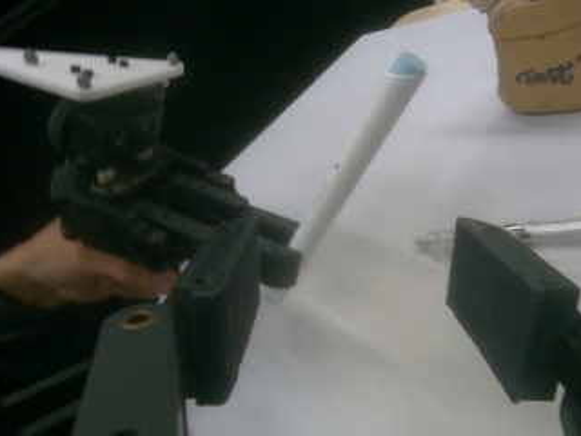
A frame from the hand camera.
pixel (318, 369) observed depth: 221 mm
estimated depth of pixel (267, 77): 1317 mm
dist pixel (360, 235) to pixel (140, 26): 1111 mm
